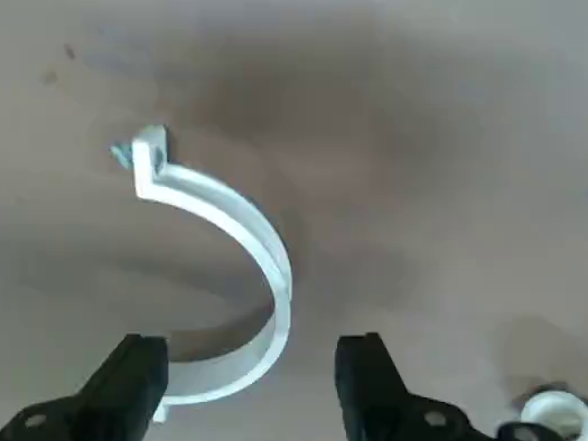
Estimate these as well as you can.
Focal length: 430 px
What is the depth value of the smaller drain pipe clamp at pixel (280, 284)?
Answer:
Around 0.176 meters.
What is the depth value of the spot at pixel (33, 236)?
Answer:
Around 0.189 meters.
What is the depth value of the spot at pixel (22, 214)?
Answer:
Around 0.183 meters.
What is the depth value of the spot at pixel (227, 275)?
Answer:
Around 0.197 meters.
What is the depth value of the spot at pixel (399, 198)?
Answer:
Around 0.176 meters.
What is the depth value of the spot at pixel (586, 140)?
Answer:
Around 0.163 meters.
